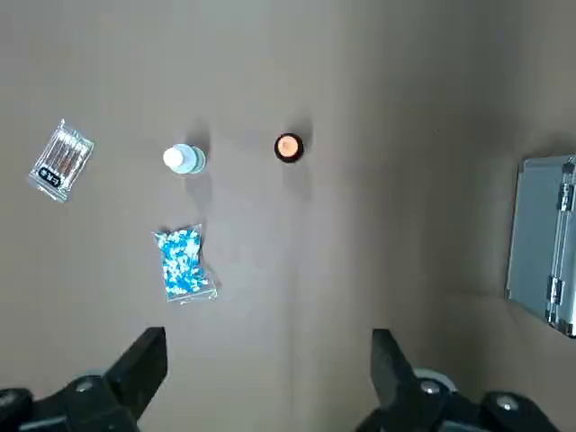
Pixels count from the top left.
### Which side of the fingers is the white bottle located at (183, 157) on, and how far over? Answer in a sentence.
The TCP must translate sideways to align with the white bottle located at (183, 157), by 15.8cm to the left.

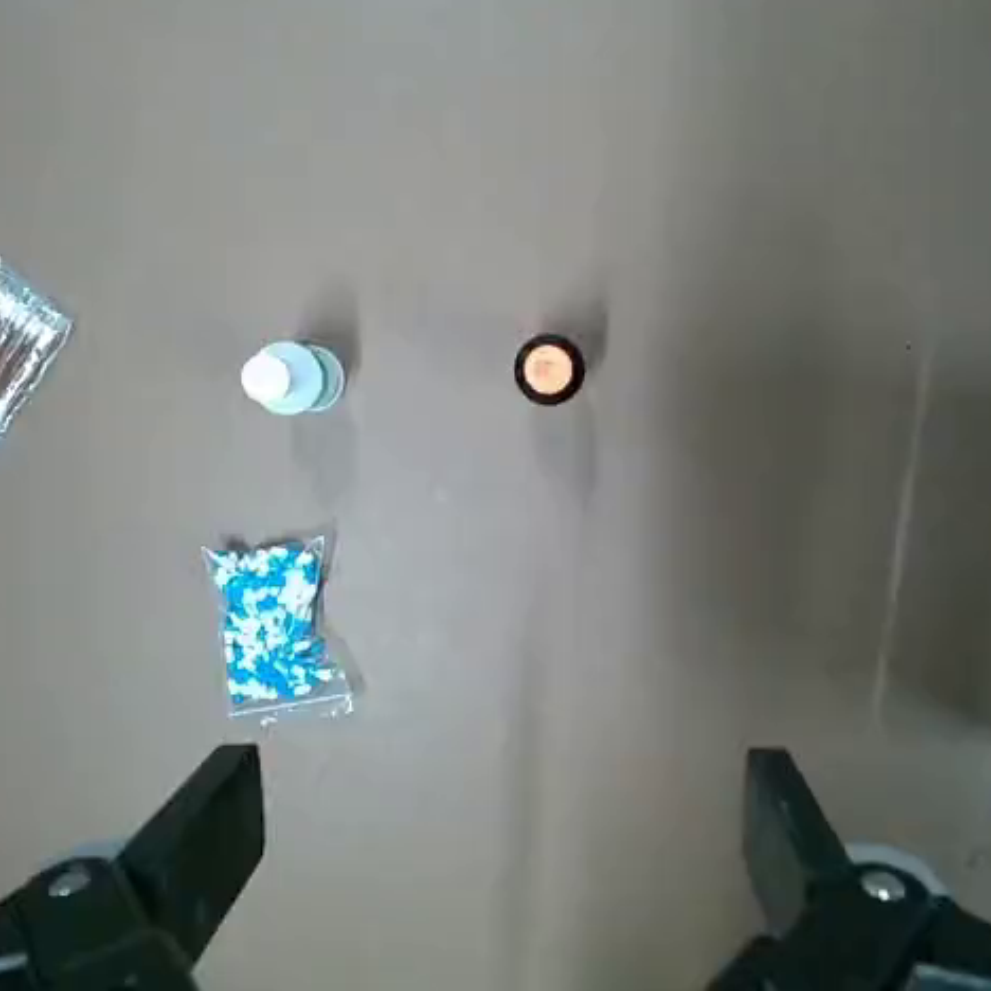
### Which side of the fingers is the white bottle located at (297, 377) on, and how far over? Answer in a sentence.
The TCP must translate sideways to align with the white bottle located at (297, 377), by 15.7cm to the left.

